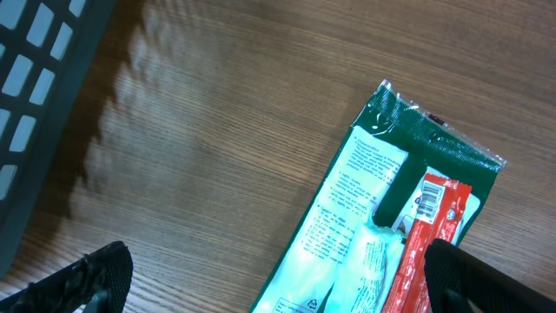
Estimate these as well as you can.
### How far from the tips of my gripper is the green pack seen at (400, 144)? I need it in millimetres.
Approx. 195 millimetres

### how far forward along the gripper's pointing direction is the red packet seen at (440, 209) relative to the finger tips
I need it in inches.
Approx. 4.8 inches

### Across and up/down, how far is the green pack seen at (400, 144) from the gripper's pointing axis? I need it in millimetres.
109 millimetres to the right, 28 millimetres down

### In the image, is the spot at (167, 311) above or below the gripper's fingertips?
Below

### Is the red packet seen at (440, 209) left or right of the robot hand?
Right

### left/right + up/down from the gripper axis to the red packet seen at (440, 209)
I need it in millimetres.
136 millimetres to the right, 70 millimetres down

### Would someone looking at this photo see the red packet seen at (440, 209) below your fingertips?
No

